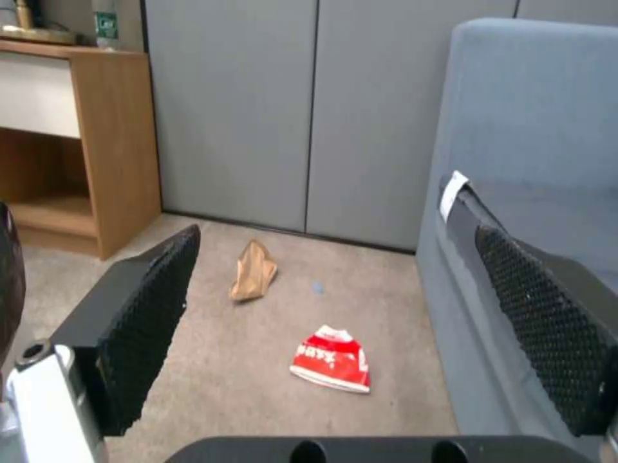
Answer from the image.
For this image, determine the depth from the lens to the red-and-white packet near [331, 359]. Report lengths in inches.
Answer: 27.4 in
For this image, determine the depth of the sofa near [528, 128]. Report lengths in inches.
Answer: 32.5 in
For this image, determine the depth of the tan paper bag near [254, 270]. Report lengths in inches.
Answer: 37.3 in
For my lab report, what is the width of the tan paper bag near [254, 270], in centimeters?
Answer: 11.4 cm
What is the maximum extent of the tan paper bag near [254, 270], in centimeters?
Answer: 18.5 cm
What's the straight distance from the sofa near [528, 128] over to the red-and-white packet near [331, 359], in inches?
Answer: 26.6 in
